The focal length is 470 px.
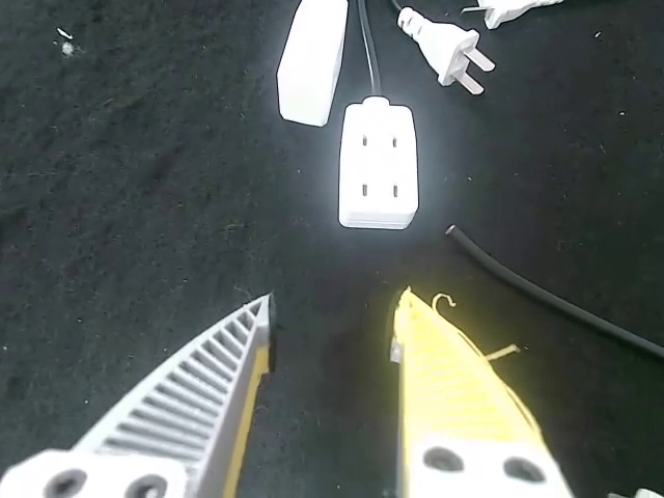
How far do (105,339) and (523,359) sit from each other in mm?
163

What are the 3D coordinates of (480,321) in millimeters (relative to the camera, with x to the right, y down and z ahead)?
(64, 32, 188)

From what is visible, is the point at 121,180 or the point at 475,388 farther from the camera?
the point at 121,180

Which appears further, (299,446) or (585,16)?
(585,16)

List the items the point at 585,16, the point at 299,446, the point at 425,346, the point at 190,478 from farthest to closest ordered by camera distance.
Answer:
1. the point at 585,16
2. the point at 299,446
3. the point at 425,346
4. the point at 190,478

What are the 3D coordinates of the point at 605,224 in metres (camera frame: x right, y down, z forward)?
(0.120, -0.007, 0.199)

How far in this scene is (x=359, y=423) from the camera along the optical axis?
0.583 feet

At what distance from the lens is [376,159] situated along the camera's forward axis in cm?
18.2

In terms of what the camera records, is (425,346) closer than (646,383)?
Yes

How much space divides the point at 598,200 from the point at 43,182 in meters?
0.23

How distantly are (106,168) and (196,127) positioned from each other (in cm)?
4.1

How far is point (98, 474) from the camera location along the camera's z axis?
67 millimetres

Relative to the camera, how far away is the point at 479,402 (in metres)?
0.08

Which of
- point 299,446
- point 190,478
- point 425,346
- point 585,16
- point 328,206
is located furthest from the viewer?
point 585,16

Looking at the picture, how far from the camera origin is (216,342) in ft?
0.32

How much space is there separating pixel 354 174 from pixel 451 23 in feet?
0.33

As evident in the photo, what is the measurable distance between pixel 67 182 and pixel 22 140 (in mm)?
28

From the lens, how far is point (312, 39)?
7.24 inches

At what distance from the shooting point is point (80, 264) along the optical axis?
19.1cm

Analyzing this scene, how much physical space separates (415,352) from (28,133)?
192mm

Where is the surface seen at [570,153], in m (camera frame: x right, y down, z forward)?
(0.110, -0.039, 0.208)

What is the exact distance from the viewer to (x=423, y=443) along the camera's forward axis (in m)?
0.07

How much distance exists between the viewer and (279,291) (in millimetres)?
190
